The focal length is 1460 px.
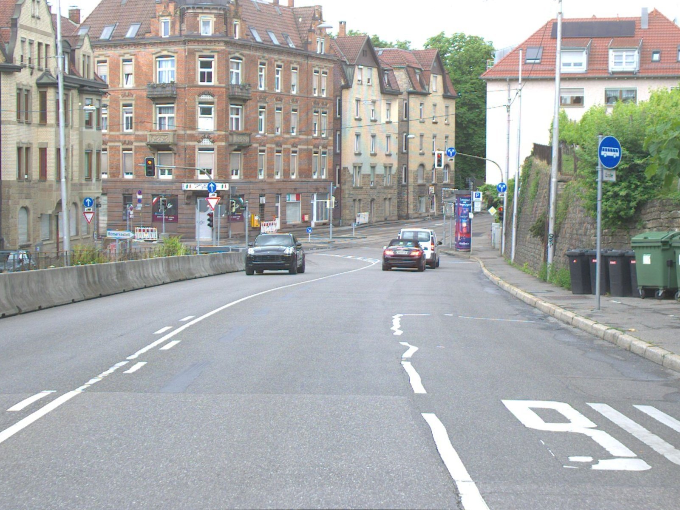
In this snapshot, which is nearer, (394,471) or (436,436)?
(394,471)

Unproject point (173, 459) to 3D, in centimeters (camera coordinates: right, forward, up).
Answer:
(-109, 949, -132)

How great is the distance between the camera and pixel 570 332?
77.1 ft

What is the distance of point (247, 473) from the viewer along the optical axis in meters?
8.92

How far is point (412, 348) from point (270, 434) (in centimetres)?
797

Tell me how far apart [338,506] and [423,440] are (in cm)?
269

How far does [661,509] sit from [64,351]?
11.6 metres

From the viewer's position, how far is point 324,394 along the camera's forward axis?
43.5 ft

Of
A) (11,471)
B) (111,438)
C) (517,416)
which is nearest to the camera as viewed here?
(11,471)

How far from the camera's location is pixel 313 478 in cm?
874

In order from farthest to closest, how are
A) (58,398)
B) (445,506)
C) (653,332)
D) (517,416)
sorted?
(653,332) → (58,398) → (517,416) → (445,506)

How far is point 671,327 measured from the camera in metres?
21.9

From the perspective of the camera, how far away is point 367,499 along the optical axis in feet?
27.0

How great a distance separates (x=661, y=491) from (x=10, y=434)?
4.78m

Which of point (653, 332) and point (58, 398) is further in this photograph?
point (653, 332)

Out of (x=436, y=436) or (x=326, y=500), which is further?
(x=436, y=436)

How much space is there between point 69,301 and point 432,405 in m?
19.8

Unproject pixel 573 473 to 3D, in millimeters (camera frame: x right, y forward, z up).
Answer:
(1477, 9205, -1370)

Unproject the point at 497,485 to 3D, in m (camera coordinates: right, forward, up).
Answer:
(0.95, 8.81, -1.38)

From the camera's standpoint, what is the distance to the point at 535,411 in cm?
1242

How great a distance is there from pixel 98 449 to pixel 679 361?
9773mm

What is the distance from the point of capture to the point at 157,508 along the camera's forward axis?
25.8 feet

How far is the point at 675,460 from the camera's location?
985 centimetres
